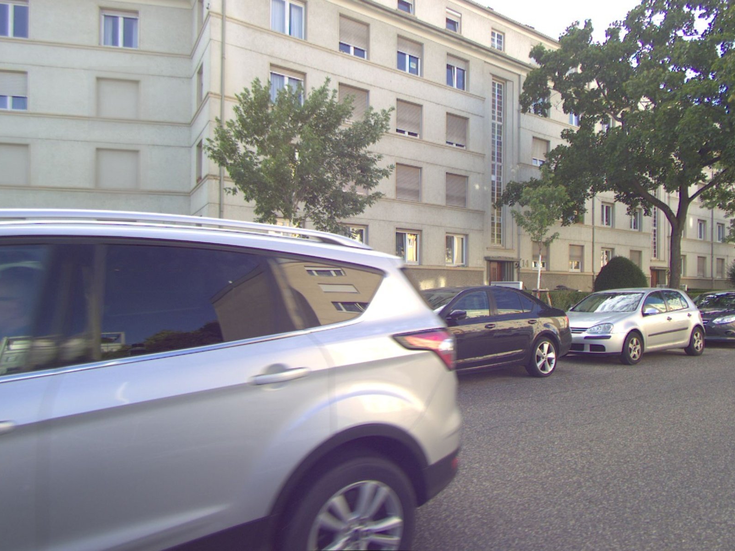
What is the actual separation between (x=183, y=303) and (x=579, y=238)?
3143cm

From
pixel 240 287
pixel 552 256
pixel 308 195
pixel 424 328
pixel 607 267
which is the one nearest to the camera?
pixel 240 287

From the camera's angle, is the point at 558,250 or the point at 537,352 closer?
the point at 537,352

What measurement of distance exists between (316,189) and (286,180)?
7.36 ft

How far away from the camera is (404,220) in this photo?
22062mm

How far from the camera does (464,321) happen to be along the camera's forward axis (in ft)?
8.10

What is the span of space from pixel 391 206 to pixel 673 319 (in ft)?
44.9

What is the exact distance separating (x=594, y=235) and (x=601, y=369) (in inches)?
1026

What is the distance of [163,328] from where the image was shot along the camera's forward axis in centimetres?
280

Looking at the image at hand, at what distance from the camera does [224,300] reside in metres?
2.01

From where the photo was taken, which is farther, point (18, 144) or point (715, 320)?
point (18, 144)

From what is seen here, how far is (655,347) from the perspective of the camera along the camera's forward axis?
35.0ft

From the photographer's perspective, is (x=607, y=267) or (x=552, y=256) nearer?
(x=607, y=267)

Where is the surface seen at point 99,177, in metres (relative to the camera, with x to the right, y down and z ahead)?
(-11.68, -4.13, 19.66)

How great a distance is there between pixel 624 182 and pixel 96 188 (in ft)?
76.7

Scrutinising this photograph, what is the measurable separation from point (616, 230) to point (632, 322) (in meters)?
26.6

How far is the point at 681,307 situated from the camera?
1006cm

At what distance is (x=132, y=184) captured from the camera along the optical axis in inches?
793

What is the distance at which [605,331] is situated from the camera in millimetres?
8476

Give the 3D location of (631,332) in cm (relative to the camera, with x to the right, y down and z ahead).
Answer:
(517, 107, 887)

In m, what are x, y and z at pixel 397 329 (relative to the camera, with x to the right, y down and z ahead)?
(0.14, 0.25, 2.21)

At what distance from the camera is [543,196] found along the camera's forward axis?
604 inches

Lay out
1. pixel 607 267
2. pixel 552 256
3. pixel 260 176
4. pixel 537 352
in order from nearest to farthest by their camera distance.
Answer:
1. pixel 537 352
2. pixel 260 176
3. pixel 607 267
4. pixel 552 256
